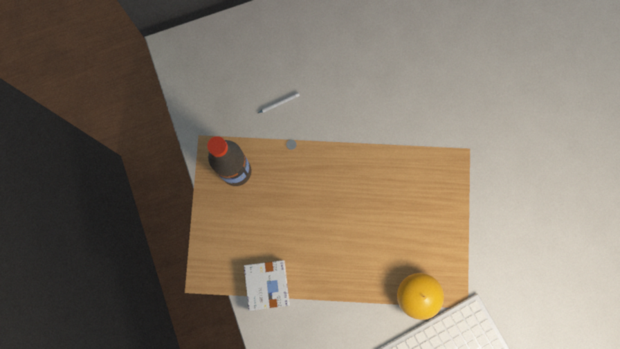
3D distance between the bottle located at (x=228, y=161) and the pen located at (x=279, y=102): 0.23 m.
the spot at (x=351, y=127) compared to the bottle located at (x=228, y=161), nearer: The bottle located at (x=228, y=161).
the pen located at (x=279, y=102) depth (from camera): 1.27 m.
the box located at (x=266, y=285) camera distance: 1.19 m.
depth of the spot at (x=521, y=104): 1.26 m.
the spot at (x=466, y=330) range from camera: 1.18 m.
